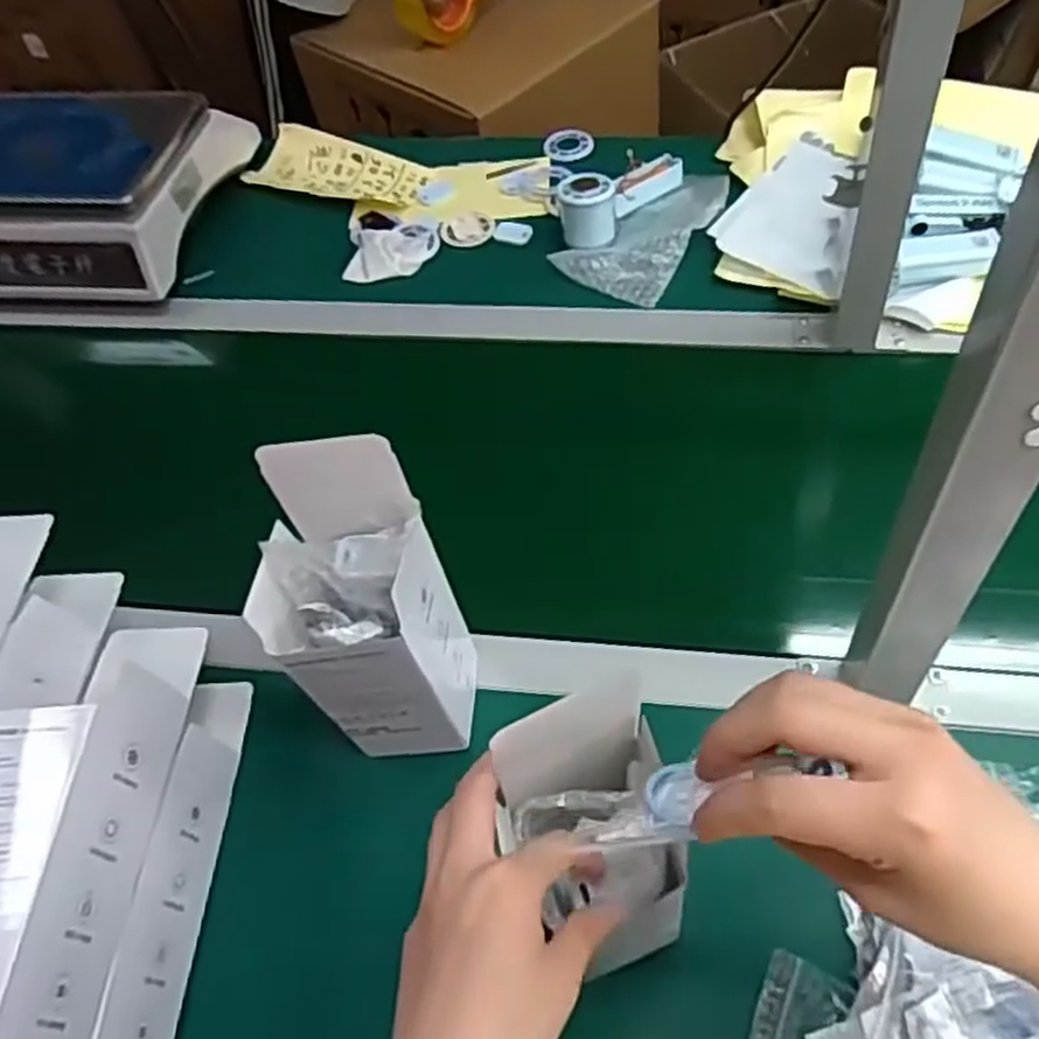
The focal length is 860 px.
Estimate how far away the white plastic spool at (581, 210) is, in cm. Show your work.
Edge pixels: (584, 172), (584, 249)
True size ~ 7.8 cm
Size in pixels = 249 - 172 = 77 px
Distance = focal length * true size / size in pixels = 860 * 7.8 / 77 = 87.1 cm
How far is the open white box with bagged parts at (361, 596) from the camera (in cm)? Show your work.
Edge pixels: (286, 443), (407, 755)
True size ~ 20.0 cm
Size in pixels = sqrt((407 - 286)**2 + (755 - 443)**2) = 335 px
Distance = focal length * true size / size in pixels = 860 * 20.0 / 335 = 51.3 cm
